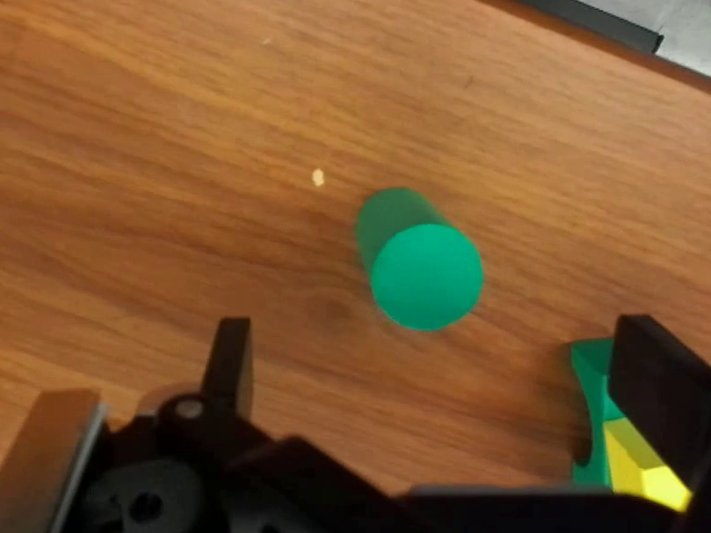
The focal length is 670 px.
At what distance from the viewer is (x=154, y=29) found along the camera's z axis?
0.216 m

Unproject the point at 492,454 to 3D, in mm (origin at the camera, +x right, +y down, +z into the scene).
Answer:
(53, 73, 263)

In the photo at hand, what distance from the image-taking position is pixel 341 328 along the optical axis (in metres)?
0.245

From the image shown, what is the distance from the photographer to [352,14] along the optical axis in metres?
0.219

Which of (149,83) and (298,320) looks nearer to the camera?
(149,83)

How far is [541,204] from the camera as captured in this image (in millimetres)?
239

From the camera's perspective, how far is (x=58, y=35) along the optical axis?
21.4 cm

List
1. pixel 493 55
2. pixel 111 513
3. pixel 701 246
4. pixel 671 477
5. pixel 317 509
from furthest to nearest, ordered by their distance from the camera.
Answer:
pixel 701 246, pixel 493 55, pixel 671 477, pixel 111 513, pixel 317 509

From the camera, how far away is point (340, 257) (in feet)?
0.782

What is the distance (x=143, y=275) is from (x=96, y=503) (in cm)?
14.0

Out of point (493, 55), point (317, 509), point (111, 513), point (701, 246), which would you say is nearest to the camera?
point (317, 509)

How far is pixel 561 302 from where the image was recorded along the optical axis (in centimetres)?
24.8

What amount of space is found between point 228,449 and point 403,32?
0.165 m

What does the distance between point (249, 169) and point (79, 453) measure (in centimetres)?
14.4

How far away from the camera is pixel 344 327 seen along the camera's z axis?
0.804 ft

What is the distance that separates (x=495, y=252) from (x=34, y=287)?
166mm

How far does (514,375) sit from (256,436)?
0.168 m

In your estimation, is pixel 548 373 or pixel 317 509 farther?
pixel 548 373

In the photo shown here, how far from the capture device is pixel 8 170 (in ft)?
0.732

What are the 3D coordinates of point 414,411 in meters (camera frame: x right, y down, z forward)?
(0.022, 0.055, 0.256)

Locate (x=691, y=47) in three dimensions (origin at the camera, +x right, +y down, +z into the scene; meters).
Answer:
(0.478, -0.312, 0.976)

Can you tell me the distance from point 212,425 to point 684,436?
92mm

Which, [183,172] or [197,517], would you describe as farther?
[183,172]
